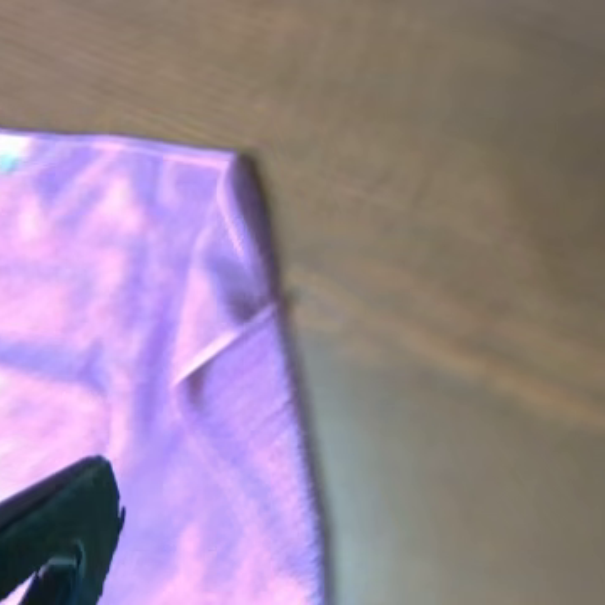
Taken left-right from the claw, the purple cloth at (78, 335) is located 16.7cm left.
